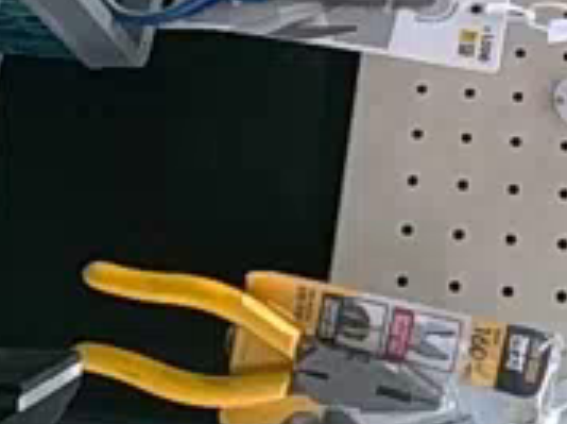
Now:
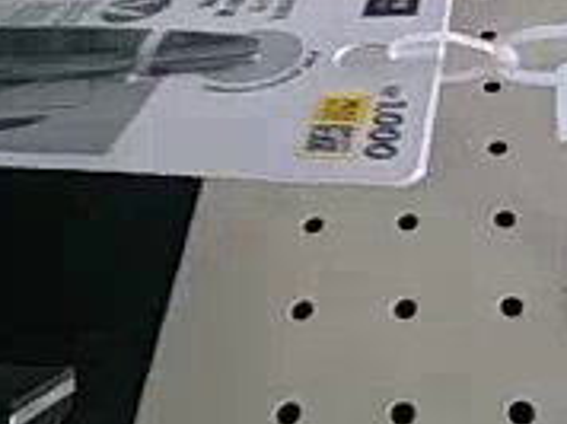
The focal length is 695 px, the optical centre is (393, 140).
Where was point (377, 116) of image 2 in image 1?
[482, 40]
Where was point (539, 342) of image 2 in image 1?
[527, 113]
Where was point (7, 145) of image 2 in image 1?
[349, 40]
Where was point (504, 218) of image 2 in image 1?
[520, 52]
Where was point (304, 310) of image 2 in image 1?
[421, 89]
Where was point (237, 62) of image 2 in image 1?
[426, 4]
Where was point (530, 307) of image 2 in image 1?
[526, 97]
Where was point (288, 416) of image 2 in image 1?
[415, 134]
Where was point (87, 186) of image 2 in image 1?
hidden
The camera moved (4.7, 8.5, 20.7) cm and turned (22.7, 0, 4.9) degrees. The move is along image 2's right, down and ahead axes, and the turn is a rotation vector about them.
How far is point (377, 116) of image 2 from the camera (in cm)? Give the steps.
In image 1: (482, 40)
Lens distortion: small
Without the rotation = (482, 40) rotated by (-22.7, 0, -4.9) degrees = (487, 312)
Parallax in y = 312 − 116 = 196 px
Pixels from centre = 312 − 140 = 172 px
Depth = (focal length × move down − pixels from centre × move ahead) ÷ parallax = (695 × 8.5 − 172 × 20.7) ÷ 196 = (5907.5 − 3560.4) ÷ 196 = 2347.1 ÷ 196 = 12.0 cm
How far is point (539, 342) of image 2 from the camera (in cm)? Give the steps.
In image 1: (527, 113)
Lens distortion: small
Without the rotation = (527, 113) rotated by (-22.7, 0, -4.9) degrees = (545, 387)
Parallax in y = 387 − 342 = 45 px
Pixels from centre = 387 − 140 = 247 px
Depth = (focal length × move down − pixels from centre × move ahead) ÷ parallax = (695 × 8.5 − 247 × 20.7) ÷ 45 = (5907.5 − 5112.9) ÷ 45 = 794.6 ÷ 45 = 17.7 cm
